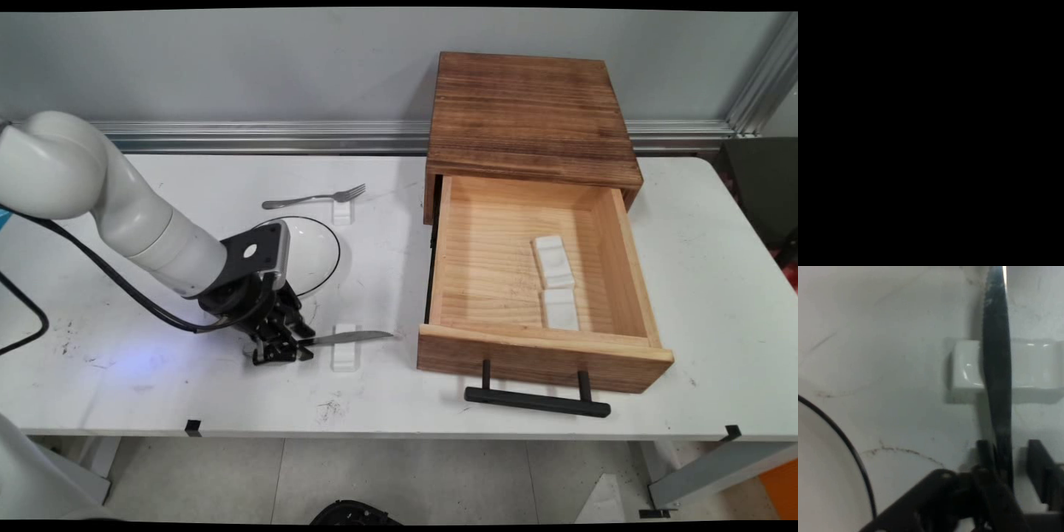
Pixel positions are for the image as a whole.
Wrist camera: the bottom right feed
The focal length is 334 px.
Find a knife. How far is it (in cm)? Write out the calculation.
Pixel: (997, 366)
Edges: (984, 378), (1011, 377)
Apparent size = sqrt((1011 - 984)^2 + (378 - 377)^2) = 27 px
Physical size ≈ 1.6 cm
Depth = focal length * physical size / apparent size = 334 * 1.6 / 27 = 19.8 cm
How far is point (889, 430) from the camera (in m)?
0.208
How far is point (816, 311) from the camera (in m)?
0.226
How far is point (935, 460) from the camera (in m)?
0.205
